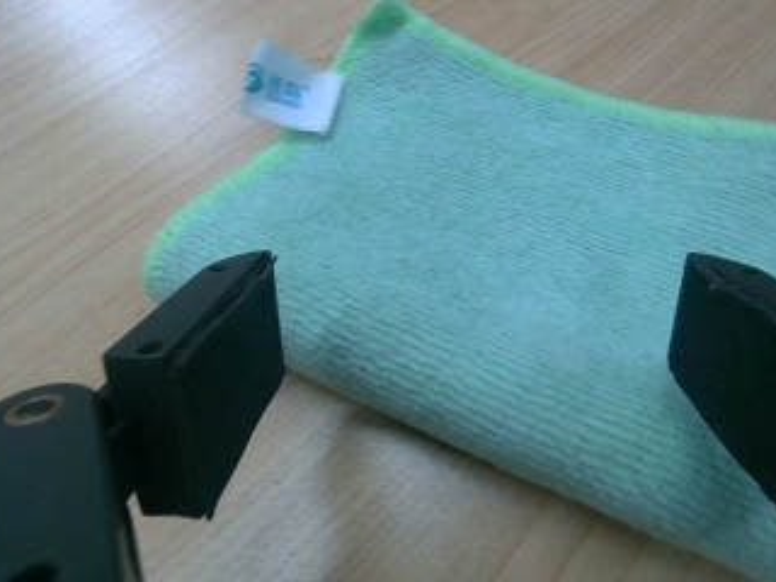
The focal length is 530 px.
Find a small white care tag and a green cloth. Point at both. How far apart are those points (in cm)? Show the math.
Small white care tag: pixel (292, 90), depth ~ 16.5 cm
Green cloth: pixel (481, 224), depth ~ 14.8 cm
Gap across the image ~ 7.3 cm
Depth gap = 16.5 - 14.8 = 1.7 cm
Distance = sqrt(gap across the image**2 + depth gap**2) = sqrt(7.3**2 + 1.7**2) = 7.5 cm
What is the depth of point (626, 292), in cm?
13.0
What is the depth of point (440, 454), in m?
0.13
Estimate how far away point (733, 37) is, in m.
0.19
